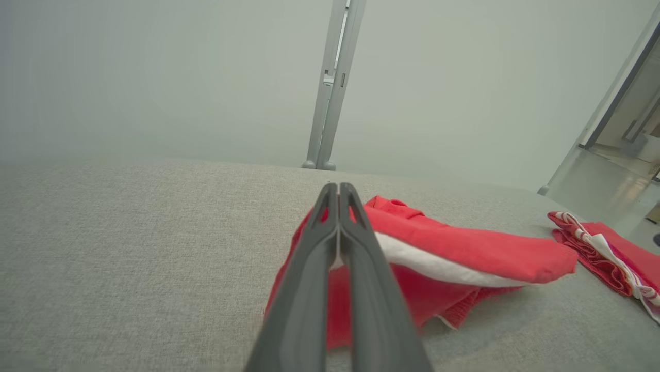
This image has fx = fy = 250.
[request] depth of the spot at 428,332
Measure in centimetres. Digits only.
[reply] 21
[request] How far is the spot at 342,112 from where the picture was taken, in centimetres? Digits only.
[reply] 72
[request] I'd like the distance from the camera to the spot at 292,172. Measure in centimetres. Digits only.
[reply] 43
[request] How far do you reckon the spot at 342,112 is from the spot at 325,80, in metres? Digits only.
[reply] 0.10
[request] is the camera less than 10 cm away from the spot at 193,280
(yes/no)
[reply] no
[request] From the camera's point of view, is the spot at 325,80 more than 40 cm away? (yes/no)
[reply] yes
